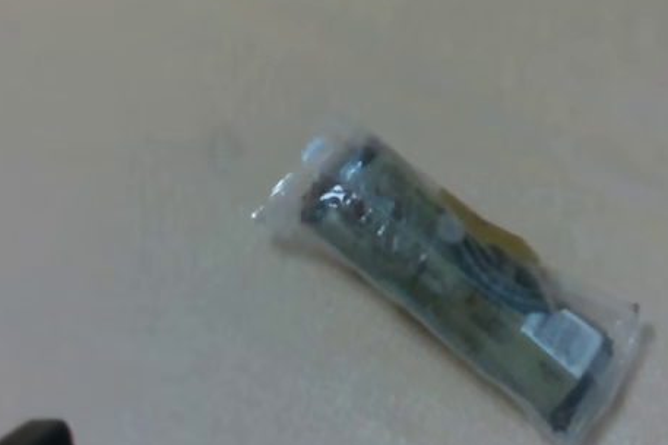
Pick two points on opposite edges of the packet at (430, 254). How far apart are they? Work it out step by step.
Real size ≈ 13.6 cm
Edges: (299, 159), (619, 393)
Size in pixels = √((619 - 299)² + (393 - 159)²) = 396 px
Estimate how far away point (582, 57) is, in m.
0.335
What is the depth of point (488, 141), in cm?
32.5
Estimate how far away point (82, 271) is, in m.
0.303
